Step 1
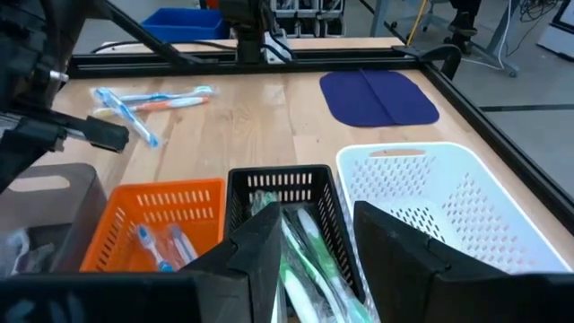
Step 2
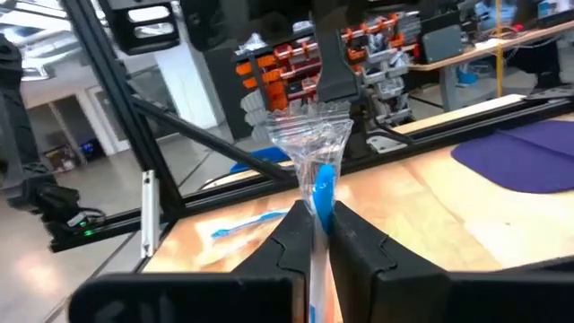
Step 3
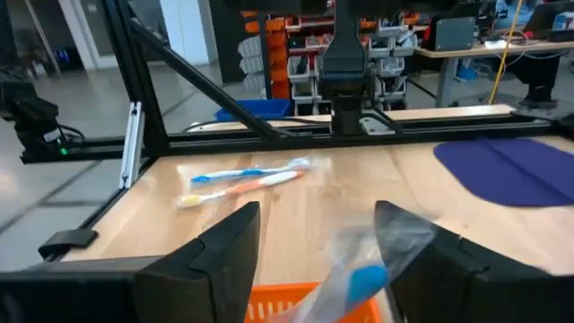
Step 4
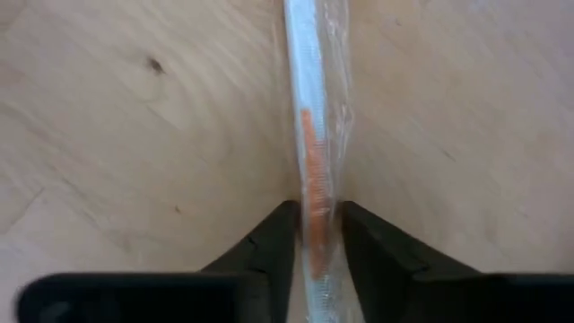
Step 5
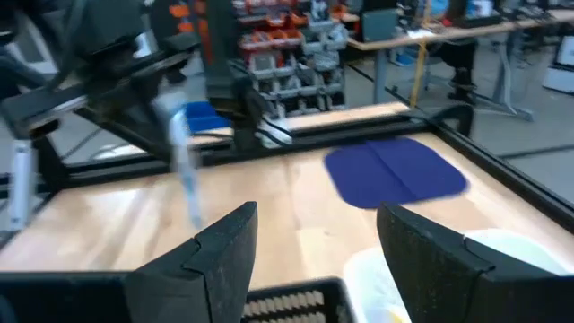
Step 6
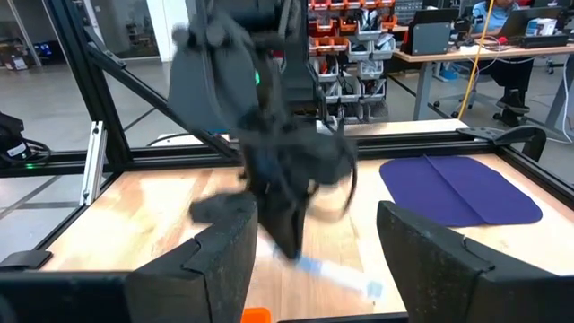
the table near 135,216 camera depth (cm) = 44.3
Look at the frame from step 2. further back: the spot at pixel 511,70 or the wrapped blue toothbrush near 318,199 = spot at pixel 511,70
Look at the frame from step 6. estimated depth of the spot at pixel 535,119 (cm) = 250.0
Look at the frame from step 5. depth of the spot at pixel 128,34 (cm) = 23.9
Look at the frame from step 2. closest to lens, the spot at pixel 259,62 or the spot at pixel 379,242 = spot at pixel 379,242
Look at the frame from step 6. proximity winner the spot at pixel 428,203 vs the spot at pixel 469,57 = spot at pixel 428,203
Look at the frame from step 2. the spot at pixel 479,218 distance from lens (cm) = 30.7
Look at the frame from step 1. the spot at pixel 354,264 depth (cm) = 23.7
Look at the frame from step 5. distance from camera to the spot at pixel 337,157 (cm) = 52.2
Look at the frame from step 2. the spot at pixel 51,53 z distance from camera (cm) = 441.2
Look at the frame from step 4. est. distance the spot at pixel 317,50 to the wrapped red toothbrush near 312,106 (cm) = 1.7
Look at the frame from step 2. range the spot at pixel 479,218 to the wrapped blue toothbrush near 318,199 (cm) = 29.2
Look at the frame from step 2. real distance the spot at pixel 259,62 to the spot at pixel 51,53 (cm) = 409.5
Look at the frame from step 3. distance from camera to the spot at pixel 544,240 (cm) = 29.0
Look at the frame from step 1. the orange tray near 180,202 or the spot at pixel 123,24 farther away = spot at pixel 123,24
